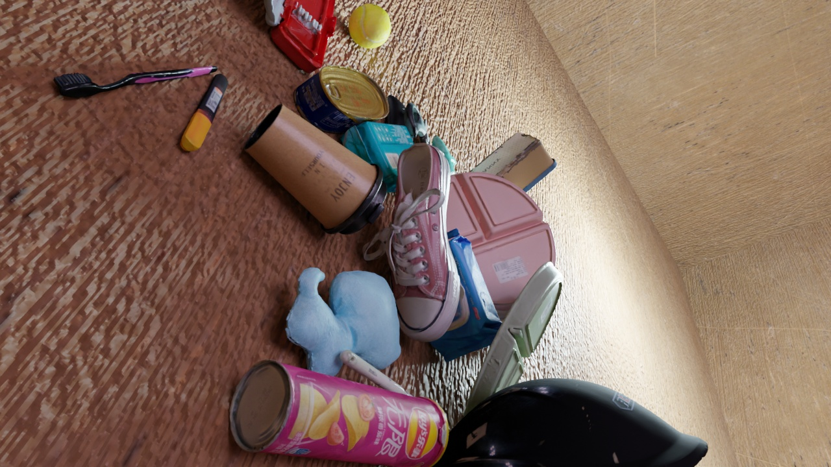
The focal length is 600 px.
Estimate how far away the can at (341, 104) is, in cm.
77.0
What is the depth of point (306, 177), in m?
0.581
